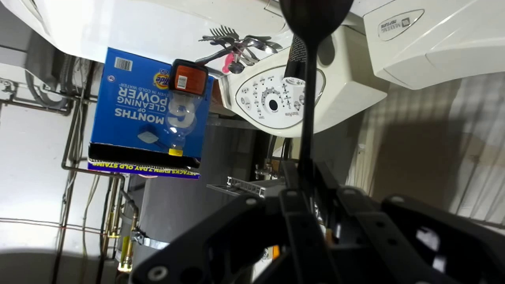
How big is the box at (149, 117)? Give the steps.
Real span ≈ 30.8 cm
Edge pixels: (141, 173), (159, 62)
Apparent span = √((159 - 141)² + (173 - 62)²) = 112 px
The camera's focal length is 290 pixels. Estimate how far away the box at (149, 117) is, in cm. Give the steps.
Depth = focal length · real span / apparent span = 290 · 30.8 / 112 = 79.8 cm
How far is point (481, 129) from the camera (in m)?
0.58
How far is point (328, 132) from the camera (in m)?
1.03
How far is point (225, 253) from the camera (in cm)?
9.9
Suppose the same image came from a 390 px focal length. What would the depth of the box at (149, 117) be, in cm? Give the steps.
Depth = focal length · real span / apparent span = 390 · 30.8 / 112 = 107.2 cm
